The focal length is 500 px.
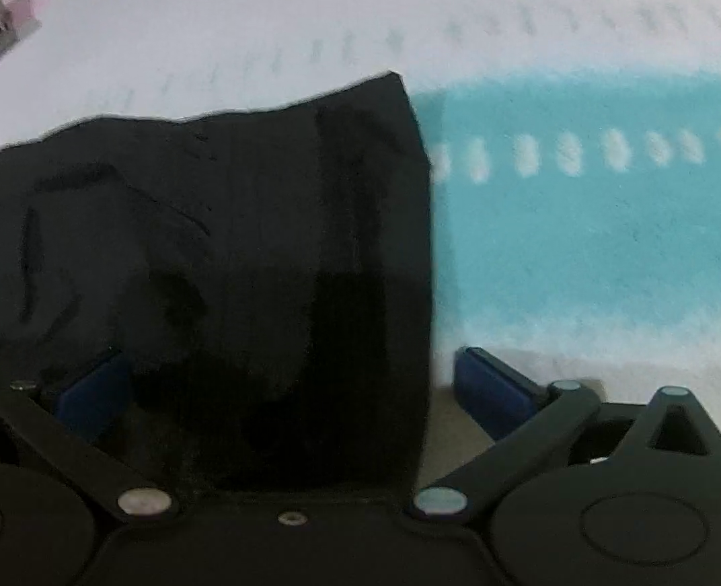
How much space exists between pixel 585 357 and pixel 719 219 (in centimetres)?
7.3

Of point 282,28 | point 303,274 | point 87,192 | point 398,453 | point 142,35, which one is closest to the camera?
point 398,453

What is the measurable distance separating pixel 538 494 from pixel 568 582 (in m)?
0.017

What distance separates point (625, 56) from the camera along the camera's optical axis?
178 mm

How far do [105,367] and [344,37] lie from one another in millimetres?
198

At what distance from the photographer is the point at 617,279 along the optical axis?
0.148 metres

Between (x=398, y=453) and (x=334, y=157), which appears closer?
(x=398, y=453)

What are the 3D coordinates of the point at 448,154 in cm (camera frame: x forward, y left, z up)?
(18.4, -3.4, 5.2)

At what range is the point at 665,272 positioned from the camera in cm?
14.4

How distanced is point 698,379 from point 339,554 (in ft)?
0.429

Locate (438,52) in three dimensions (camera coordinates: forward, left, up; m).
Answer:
(0.207, -0.038, 0.107)

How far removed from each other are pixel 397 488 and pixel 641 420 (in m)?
0.069

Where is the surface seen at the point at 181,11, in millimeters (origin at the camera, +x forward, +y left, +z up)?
(295, 122, 197)

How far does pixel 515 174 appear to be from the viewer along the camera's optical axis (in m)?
0.174

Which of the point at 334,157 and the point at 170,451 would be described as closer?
the point at 170,451

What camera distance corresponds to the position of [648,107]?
167mm

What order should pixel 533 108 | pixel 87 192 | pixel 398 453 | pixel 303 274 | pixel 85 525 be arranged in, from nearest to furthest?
pixel 85 525 → pixel 398 453 → pixel 303 274 → pixel 533 108 → pixel 87 192

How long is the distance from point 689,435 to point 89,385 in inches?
4.98

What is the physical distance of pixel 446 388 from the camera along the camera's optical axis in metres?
0.141

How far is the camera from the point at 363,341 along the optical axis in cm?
14.4

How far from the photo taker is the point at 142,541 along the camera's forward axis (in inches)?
1.95

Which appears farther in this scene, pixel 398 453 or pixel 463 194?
pixel 463 194

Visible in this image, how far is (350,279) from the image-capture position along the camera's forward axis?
15.5cm
